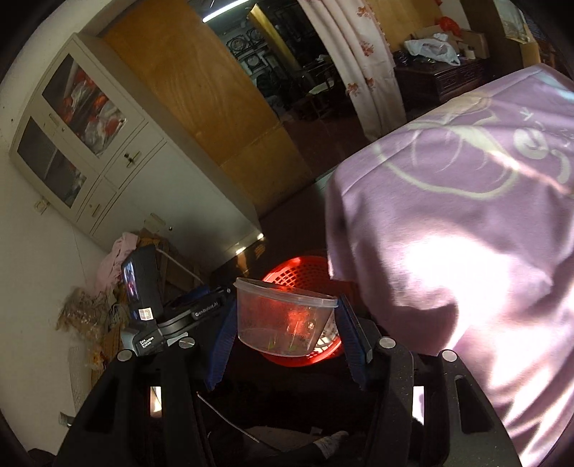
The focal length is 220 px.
Tell me how far into the scene the point at (393, 112) sits, measured from the camera.
(A) 242 cm
(B) 83 cm
(C) 142 cm
(D) 413 cm
Answer: (C) 142 cm
Tell me how far into the scene the point at (168, 341) sits, measured from the camera.
(A) 27 cm
(B) 40 cm
(C) 60 cm
(D) 18 cm
Answer: (D) 18 cm
Tell me how far into the scene the point at (172, 197) sits, measured from the camera.
(A) 105 cm
(B) 469 cm
(C) 222 cm
(D) 991 cm
Answer: (A) 105 cm
Tell me how far into the scene the point at (456, 222) sits, measured from the camera.
(A) 6 cm
(B) 12 cm
Answer: (B) 12 cm
Tell me how far into the scene the point at (328, 81) sits, measured from the camera.
(A) 222 cm
(B) 26 cm
(C) 53 cm
(D) 108 cm
Answer: (A) 222 cm
Tell me how far into the scene the point at (320, 243) sits, measured from the camera.
(A) 122 cm
(B) 81 cm
Answer: (A) 122 cm
What distance separates the point at (370, 194) from the camera?
(A) 18 cm
(B) 60 cm
(C) 10 cm
(D) 32 cm
Answer: (A) 18 cm
